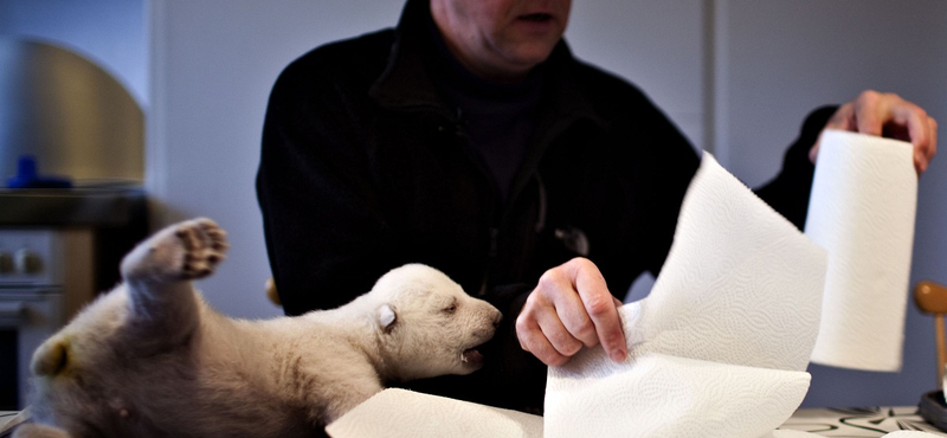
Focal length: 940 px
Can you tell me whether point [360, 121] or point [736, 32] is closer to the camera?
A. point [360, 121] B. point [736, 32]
A
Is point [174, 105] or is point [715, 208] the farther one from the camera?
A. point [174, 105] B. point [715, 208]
A
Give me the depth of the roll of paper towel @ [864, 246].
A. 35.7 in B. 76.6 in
A
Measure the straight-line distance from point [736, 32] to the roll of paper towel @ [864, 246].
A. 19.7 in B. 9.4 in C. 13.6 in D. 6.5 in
A
